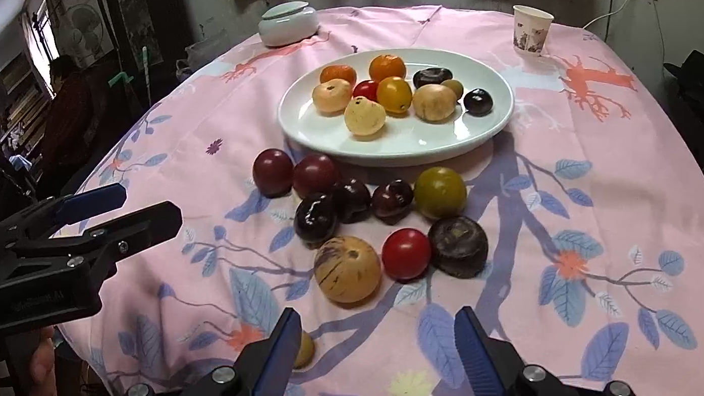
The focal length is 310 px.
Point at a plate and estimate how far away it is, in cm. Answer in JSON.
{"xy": [410, 140], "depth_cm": 29.0}
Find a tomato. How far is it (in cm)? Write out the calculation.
Pixel: (407, 249)
Edges: (406, 228), (406, 280)
Apparent size = 280 − 228 = 52 px
Physical size ≈ 3.2 cm
Distance from the camera = focal length × physical size ÷ apparent size = 310 × 3.2 ÷ 52 = 19.1 cm
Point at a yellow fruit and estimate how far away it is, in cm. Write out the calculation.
Pixel: (345, 263)
Edges: (332, 238), (362, 299)
Apparent size = √((362 − 332)² + (299 − 238)²) = 68 px
Physical size ≈ 4.2 cm
Distance from the camera = focal length × physical size ÷ apparent size = 310 × 4.2 ÷ 68 = 19.1 cm
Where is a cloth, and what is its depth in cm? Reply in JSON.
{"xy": [611, 272], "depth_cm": 18.1}
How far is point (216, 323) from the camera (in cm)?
19.0
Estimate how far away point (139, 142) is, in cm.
38.2
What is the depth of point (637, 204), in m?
0.214
